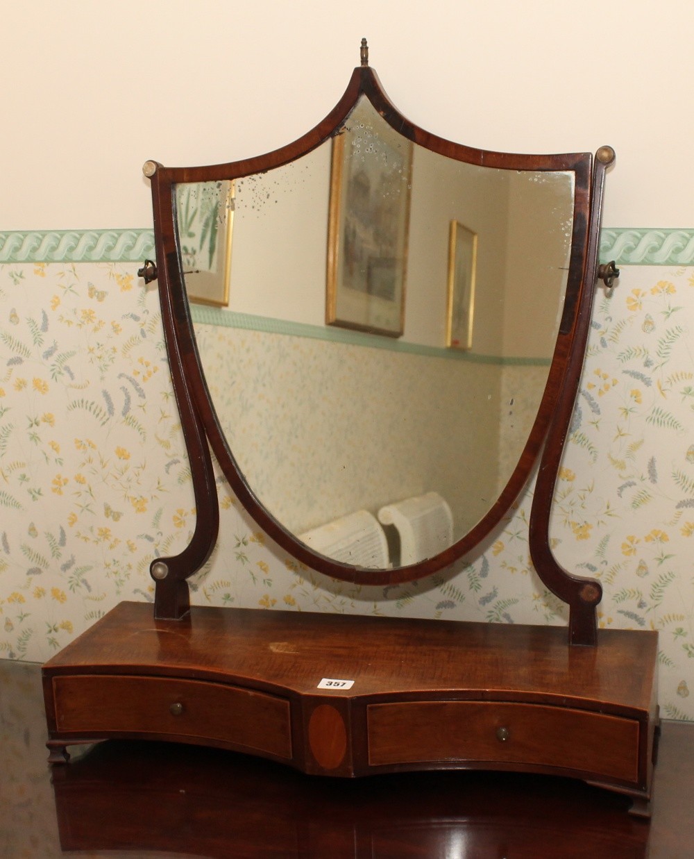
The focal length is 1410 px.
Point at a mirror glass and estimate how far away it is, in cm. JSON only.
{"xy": [375, 323], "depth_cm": 118.5}
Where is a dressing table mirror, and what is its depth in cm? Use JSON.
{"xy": [373, 460], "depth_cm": 120.0}
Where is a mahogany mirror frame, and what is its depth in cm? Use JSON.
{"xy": [541, 430], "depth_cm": 116.2}
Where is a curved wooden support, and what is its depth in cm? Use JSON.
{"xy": [556, 441], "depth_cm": 116.0}
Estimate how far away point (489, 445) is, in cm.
117.3
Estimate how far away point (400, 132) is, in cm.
116.2
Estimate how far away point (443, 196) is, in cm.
115.8
